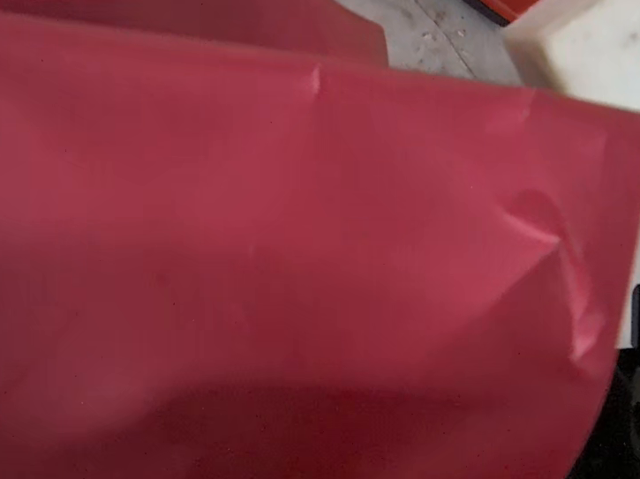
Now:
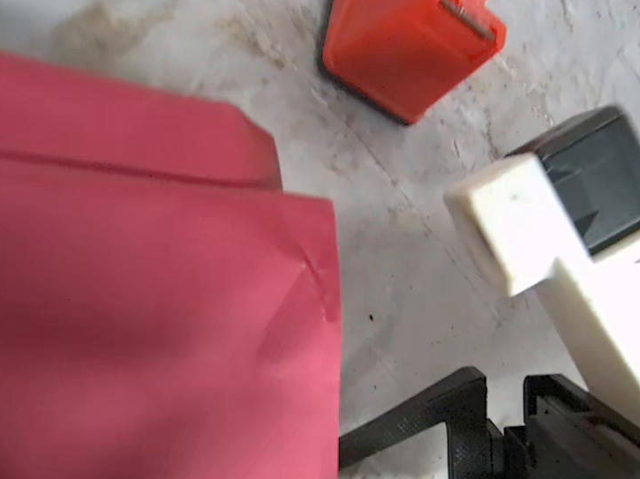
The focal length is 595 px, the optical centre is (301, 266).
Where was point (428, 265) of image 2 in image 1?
hidden
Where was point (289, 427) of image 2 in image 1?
moved
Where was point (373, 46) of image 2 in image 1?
out of view
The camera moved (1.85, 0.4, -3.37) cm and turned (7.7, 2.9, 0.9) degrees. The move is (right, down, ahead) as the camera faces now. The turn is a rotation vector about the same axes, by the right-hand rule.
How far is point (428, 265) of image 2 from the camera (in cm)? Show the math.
Match in image 1: hidden, so can't triangulate
Depth: about 29.7 cm
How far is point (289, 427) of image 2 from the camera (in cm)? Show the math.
Match in image 1: it moved, so can't triangulate
Depth: about 14.5 cm
